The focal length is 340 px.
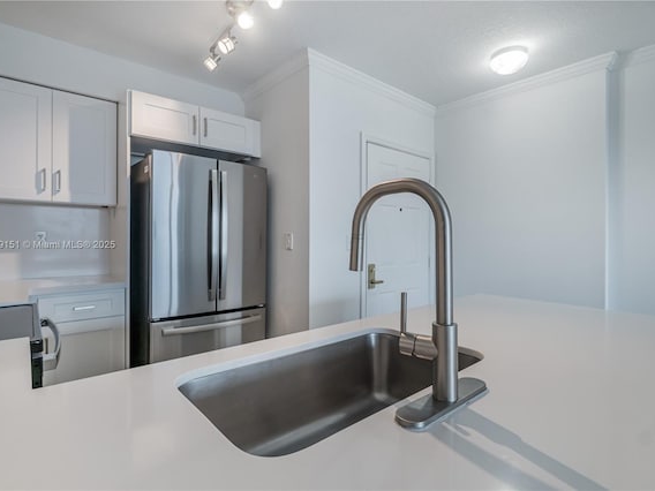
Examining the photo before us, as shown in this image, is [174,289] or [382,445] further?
[174,289]

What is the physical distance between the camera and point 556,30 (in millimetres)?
2045

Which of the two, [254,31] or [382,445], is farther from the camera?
[254,31]

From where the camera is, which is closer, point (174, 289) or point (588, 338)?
point (588, 338)

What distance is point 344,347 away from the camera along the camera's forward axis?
111cm

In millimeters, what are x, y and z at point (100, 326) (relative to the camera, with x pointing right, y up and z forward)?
(-1366, -492, 2117)

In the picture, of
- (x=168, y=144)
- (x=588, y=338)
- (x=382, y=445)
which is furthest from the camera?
(x=168, y=144)

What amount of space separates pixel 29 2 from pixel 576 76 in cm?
344

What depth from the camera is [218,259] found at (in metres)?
2.27

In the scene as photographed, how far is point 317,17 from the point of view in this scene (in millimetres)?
1956

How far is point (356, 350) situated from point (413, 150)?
241cm

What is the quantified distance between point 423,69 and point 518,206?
4.36ft

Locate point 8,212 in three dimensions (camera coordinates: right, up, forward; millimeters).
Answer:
(-2057, 212, 2281)

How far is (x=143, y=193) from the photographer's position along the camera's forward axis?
2189mm

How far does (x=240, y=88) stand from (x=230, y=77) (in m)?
0.19

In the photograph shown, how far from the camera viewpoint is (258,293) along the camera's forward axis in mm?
2487

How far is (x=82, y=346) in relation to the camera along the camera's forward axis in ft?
6.80

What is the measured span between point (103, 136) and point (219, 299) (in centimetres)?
136

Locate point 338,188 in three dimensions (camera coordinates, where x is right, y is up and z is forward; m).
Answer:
(0.08, 0.42, 2.52)

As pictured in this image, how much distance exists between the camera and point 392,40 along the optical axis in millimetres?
2177

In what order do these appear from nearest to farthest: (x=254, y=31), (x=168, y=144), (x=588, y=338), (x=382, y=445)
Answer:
1. (x=382, y=445)
2. (x=588, y=338)
3. (x=254, y=31)
4. (x=168, y=144)

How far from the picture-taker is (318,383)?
1.02 meters

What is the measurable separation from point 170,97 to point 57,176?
0.97 metres
